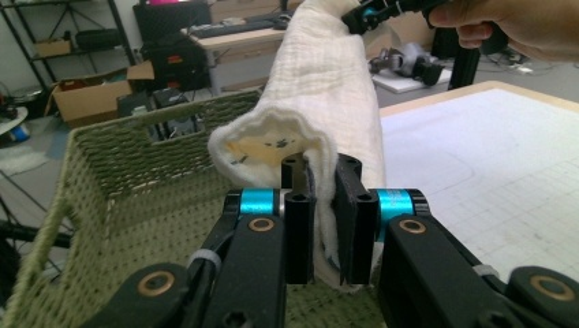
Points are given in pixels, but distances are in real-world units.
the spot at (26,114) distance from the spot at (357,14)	2.874 meters
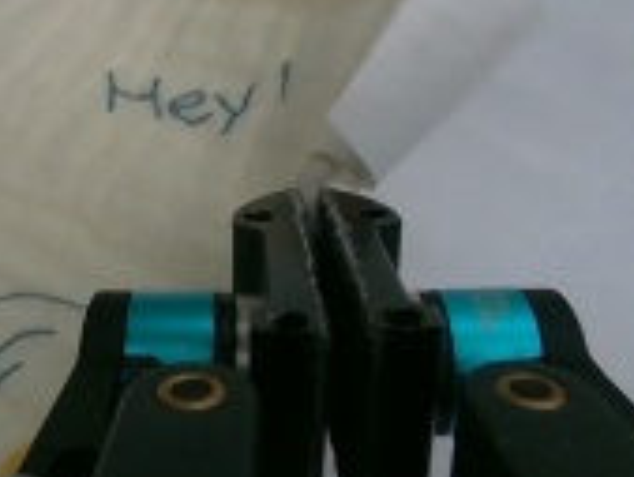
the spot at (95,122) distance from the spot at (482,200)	0.068 meters
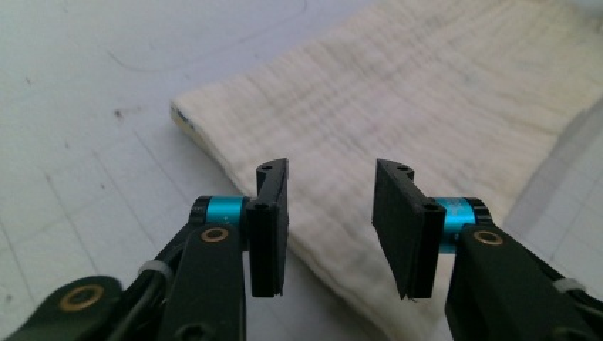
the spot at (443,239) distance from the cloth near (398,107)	0.115 meters
